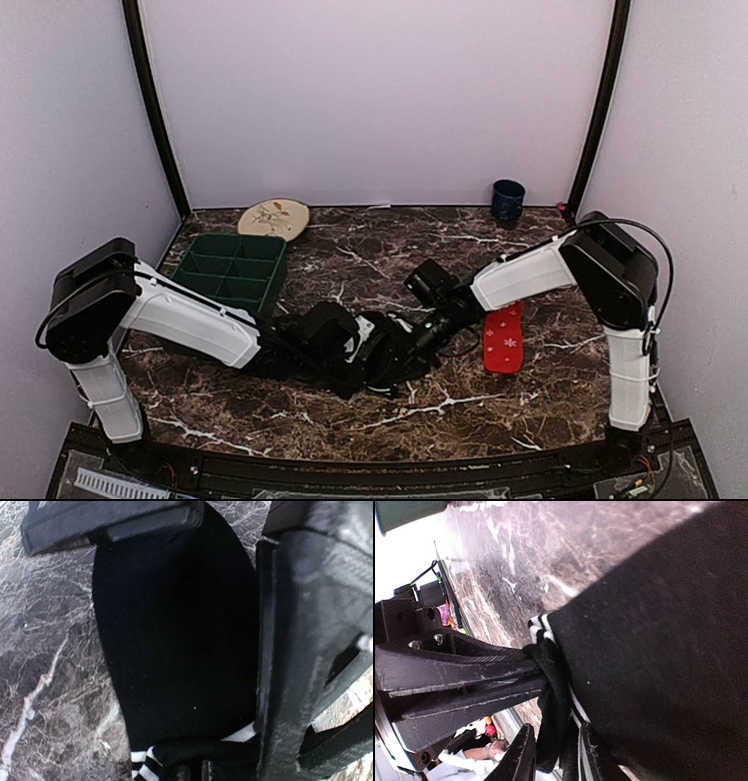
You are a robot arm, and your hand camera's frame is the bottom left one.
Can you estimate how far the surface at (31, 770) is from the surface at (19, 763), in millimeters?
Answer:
Somewhere around 7 millimeters.
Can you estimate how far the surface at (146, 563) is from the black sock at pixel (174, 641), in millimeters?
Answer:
Somewhere around 39 millimeters.
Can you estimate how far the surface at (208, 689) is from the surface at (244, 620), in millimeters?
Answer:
Somewhere around 35 millimeters.
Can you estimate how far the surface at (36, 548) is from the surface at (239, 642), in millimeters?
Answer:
Somewhere around 87 millimeters.
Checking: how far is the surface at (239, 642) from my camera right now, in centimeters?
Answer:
It's about 11.4 centimeters away.
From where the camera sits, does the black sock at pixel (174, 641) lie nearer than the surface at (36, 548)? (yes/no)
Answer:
No.
